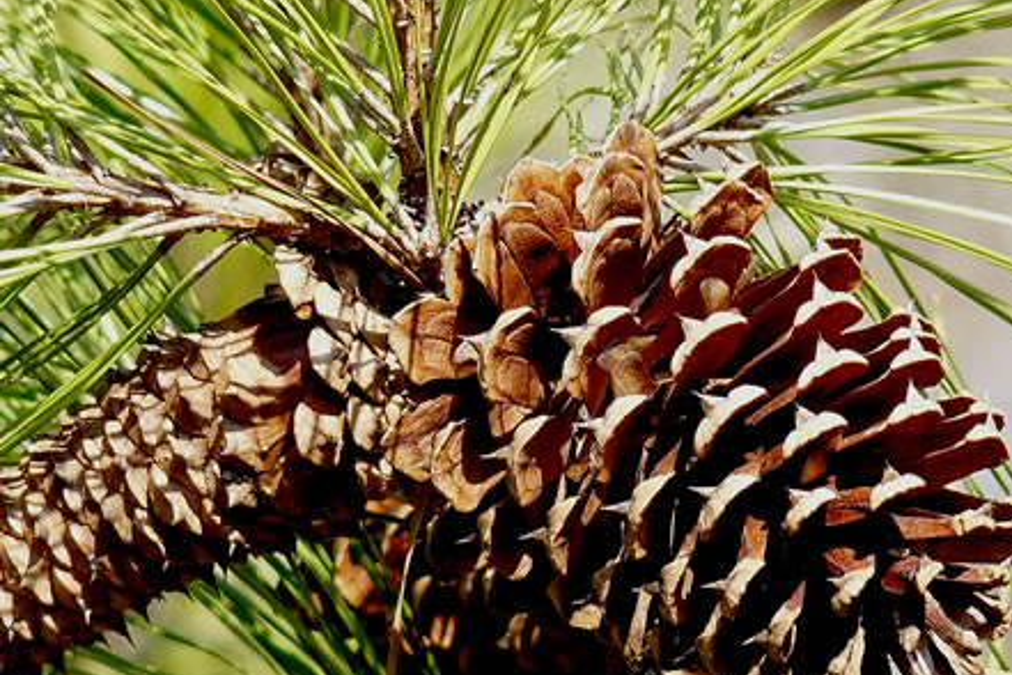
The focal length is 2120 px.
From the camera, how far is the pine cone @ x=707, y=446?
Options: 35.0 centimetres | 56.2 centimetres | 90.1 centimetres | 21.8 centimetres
35.0 centimetres
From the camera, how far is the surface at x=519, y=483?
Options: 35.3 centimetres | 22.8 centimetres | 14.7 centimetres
35.3 centimetres
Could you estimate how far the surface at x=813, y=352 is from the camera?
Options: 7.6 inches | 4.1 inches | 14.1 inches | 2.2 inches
14.1 inches
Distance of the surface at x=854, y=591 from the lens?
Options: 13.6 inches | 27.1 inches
13.6 inches
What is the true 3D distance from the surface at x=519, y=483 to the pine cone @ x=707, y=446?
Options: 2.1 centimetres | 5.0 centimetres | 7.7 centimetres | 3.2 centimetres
3.2 centimetres
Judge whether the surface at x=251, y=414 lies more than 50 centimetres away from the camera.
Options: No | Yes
No
